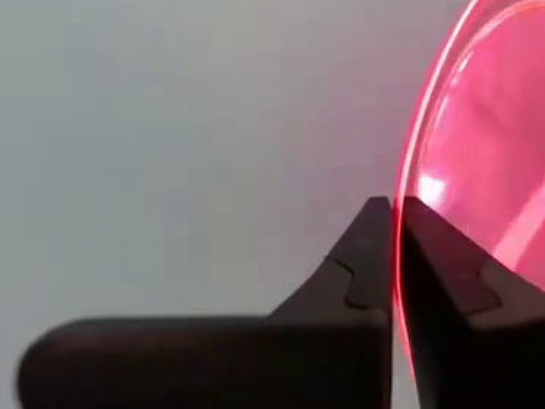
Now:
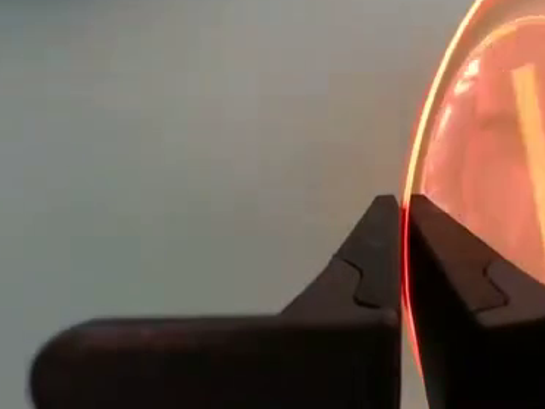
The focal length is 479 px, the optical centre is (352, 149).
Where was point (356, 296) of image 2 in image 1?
on the gripper
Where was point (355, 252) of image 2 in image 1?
on the gripper
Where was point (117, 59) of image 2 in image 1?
out of view
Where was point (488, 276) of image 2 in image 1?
on the gripper
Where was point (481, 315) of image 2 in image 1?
on the gripper
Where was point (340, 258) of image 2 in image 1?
on the gripper
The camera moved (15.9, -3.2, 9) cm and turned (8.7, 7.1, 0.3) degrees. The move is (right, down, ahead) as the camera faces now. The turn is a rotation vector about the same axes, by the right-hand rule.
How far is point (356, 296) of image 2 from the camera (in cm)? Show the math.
In image 1: it moves with the camera, so can't triangulate
Depth ≈ 6.3 cm
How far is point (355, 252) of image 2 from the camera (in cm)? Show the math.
In image 1: it moves with the camera, so can't triangulate
Depth ≈ 7.7 cm
